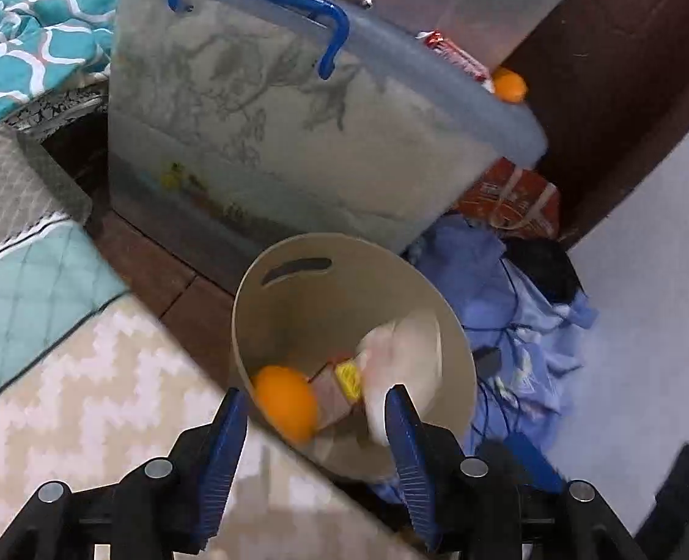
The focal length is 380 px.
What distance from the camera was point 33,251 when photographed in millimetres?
179

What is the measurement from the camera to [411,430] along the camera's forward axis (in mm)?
93

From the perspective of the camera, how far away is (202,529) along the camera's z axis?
0.199 ft

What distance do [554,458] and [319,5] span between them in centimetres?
76.7

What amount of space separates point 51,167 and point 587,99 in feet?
4.209

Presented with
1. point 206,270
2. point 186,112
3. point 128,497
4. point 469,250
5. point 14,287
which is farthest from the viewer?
point 469,250

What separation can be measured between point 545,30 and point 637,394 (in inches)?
39.01

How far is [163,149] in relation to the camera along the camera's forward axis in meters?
0.359

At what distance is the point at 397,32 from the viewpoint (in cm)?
21.6

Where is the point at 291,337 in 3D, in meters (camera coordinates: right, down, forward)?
(-0.057, 0.063, 0.403)

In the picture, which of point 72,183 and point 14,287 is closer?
point 14,287

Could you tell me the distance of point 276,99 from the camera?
0.282m

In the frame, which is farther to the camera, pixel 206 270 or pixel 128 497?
pixel 206 270

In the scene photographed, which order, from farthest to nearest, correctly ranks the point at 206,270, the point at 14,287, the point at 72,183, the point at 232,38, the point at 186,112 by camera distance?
the point at 206,270
the point at 72,183
the point at 186,112
the point at 232,38
the point at 14,287

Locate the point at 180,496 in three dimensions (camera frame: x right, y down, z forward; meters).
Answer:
(-0.034, 0.046, 0.065)

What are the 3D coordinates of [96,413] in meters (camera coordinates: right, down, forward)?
(-0.123, 0.065, 0.148)

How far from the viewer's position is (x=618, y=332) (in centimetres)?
64.6

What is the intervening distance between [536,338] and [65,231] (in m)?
0.736

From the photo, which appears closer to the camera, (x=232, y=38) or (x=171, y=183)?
(x=232, y=38)

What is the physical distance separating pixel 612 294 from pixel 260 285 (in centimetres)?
81.6

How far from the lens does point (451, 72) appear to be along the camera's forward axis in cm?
22.1

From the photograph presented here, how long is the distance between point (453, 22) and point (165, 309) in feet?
1.498

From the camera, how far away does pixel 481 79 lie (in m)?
0.248
